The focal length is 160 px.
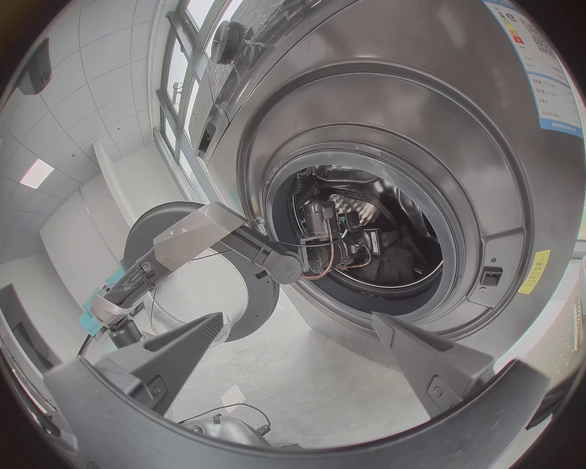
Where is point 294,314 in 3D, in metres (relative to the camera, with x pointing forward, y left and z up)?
(0.723, -0.007, -0.392)

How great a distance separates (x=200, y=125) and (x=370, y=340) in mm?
607

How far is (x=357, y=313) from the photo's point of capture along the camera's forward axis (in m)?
0.298

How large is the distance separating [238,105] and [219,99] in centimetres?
4.0

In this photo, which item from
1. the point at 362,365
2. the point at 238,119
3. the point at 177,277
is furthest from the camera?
the point at 362,365

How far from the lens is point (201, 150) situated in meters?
0.305

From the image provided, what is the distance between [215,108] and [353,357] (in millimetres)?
746

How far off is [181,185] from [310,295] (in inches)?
125.69

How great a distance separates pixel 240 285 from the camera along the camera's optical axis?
0.372m

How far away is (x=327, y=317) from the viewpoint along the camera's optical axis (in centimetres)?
41.2

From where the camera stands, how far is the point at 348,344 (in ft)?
1.450

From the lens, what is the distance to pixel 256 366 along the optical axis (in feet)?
1.804

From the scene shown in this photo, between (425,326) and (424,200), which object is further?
(425,326)

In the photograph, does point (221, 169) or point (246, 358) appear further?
point (246, 358)

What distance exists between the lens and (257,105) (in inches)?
5.93

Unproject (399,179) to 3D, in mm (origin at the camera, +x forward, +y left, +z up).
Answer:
(113, -88, 45)

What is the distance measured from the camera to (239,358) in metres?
0.613

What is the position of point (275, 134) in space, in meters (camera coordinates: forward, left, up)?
(0.177, 0.023, 0.124)

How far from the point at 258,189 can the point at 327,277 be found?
0.255 m

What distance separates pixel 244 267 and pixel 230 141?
0.265 metres

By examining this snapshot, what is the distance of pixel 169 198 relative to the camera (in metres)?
2.456

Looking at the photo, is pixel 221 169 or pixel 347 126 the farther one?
pixel 221 169

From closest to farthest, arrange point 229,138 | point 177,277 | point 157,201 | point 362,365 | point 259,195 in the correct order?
point 229,138 < point 259,195 < point 177,277 < point 362,365 < point 157,201
